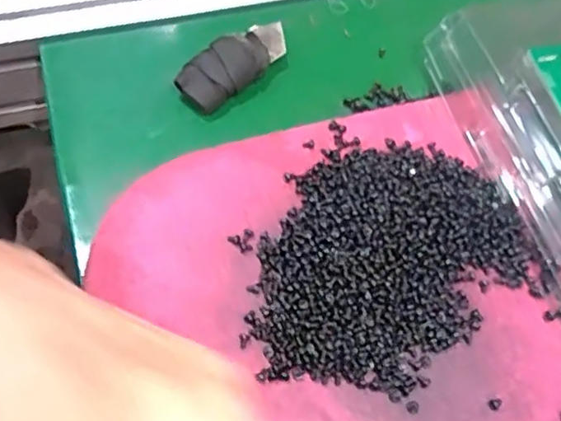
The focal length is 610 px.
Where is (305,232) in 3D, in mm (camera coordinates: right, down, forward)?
(12, 11, 311)

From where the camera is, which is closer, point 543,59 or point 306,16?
point 543,59

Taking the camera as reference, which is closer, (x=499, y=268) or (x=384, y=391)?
(x=384, y=391)

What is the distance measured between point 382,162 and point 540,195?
8.2cm

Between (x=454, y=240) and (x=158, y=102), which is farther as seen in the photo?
(x=158, y=102)

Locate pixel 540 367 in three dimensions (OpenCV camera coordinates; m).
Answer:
(0.128, 0.077, 0.303)

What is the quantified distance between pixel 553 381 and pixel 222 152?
204 mm

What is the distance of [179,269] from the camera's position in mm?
302

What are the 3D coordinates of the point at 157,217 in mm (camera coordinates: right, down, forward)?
(-63, 4, 312)

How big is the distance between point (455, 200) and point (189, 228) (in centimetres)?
14.1

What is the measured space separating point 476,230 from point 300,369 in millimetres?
120

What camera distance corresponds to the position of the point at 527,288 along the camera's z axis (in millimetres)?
320

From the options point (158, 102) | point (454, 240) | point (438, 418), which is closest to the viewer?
point (438, 418)

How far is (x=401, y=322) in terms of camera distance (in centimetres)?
29.9

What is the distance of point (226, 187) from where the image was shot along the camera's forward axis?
325mm

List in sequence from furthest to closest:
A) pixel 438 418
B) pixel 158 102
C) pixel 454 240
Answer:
pixel 158 102, pixel 454 240, pixel 438 418

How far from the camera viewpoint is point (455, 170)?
340 millimetres

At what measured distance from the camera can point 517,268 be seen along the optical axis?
32.3 centimetres

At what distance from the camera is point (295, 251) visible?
30.7 cm

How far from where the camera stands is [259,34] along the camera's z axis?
0.364 meters

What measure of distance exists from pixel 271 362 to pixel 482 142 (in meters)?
0.175

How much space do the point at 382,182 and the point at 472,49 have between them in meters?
0.101

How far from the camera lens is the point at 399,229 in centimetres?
31.1
